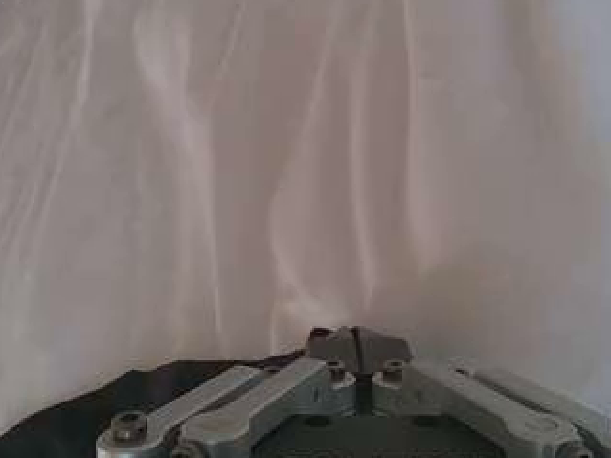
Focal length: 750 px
- Checking: how far is the point at (554, 154) from my camera right now (mm)? No need to be exact. Format: JSON
- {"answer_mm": 209}
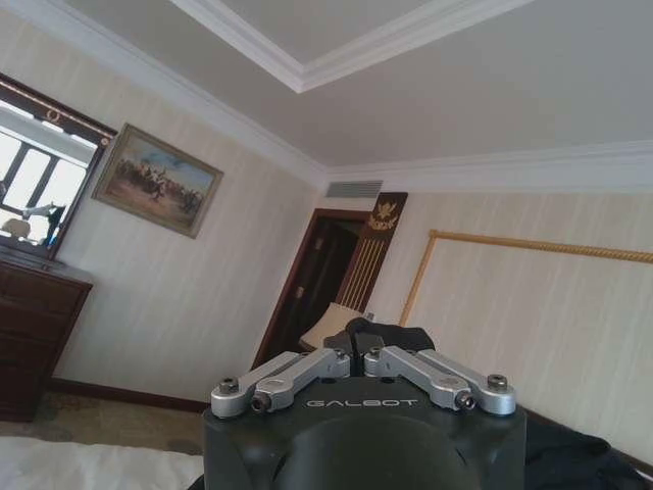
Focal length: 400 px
- Checking: how far is the point at (288, 237) from my camera right now (mm)? No need to be exact. Format: JSON
- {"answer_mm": 3750}
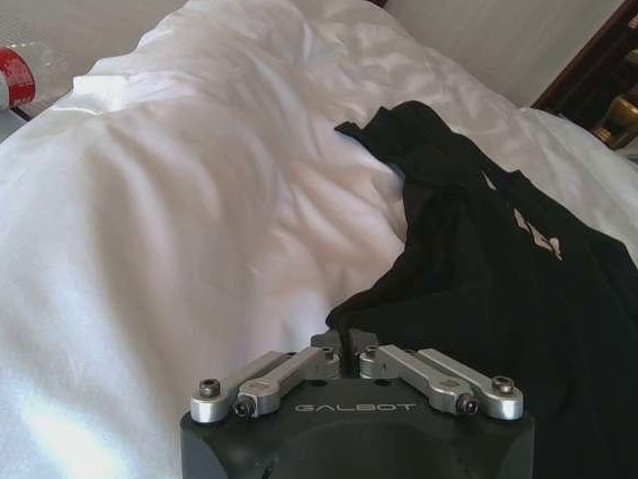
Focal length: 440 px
- Checking: how far is the point at (10, 301) from my camera right now (mm)? No need to be exact. Format: JSON
- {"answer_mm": 158}
